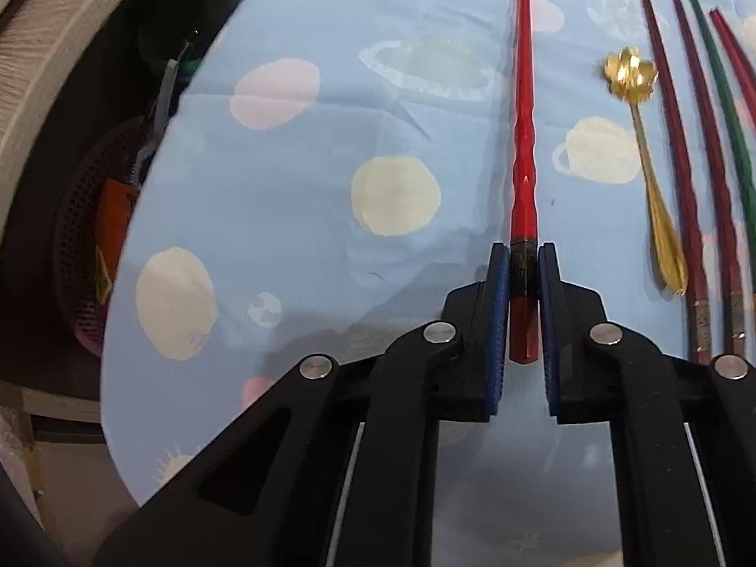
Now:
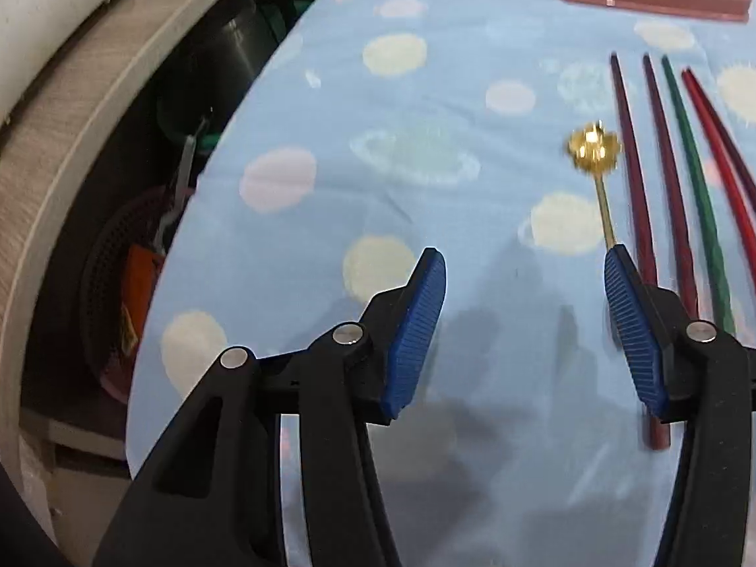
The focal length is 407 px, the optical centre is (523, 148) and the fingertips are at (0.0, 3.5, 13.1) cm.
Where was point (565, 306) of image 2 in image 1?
[605, 240]
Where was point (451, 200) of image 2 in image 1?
[476, 117]
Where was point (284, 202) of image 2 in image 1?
[282, 118]
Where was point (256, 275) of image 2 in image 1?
[246, 202]
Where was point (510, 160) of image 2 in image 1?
[541, 78]
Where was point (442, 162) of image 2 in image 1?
[465, 76]
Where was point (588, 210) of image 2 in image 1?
[625, 139]
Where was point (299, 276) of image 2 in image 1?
[297, 202]
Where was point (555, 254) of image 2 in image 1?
[592, 183]
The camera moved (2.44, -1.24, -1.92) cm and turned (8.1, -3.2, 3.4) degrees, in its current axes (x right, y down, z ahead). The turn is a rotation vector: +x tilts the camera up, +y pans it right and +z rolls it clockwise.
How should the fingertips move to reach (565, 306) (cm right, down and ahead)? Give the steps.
In image 1: (605, 240)
Lens distortion: small
Without the rotation = (605, 240) rotated by (-8.1, 3.2, -3.4) degrees = (640, 299)
Parallax in x = 640 - 565 = 75 px
Pixels from centre = 640 - 523 = 117 px
Depth = (focal length * move right - pixels from centre * move ahead) / parallax = (407 * 2.44 - 117 * (-1.92)) / 75 = (993.08 - (-224.64)) / 75 = 1217.72 / 75 = 16.2 cm
Right of the camera ~ 1.8 cm
Down from the camera ~ 6.7 cm
Offset = (right, down, depth) - fingertips = (1.8, 6.7, 16.2) - (0.0, 3.5, 13.1) = (1.8, 3.2, 3.1) cm
Between the fingers? no
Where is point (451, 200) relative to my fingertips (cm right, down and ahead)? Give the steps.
In image 1: (476, 117)
Lens distortion: small
Without the rotation = (476, 117) rotated by (-8.1, 3.2, -3.4) degrees = (499, 177)
Parallax in x = 499 - 451 = 48 px
Pixels from centre = 499 - 523 = -24 px
Depth = (focal length * move right - pixels from centre * move ahead) / parallax = (407 * 2.44 - (-24) * (-1.92)) / 48 = (993.08 - 46.08) / 48 = 947 / 48 = 19.7 cm
Right of the camera = (x - centre x) * depth / focal length = (451 - 523) * 19.7 / 407 = -3.5 cm
Down from the camera = (y - centre y) * depth / focal length = (200 - 148) * 19.7 / 407 = 2.5 cm
Offset = (right, down, depth) - fingertips = (-3.5, 2.5, 19.7) - (0.0, 3.5, 13.1) = (-3.5, -1.0, 6.6) cm
Between the fingers? no
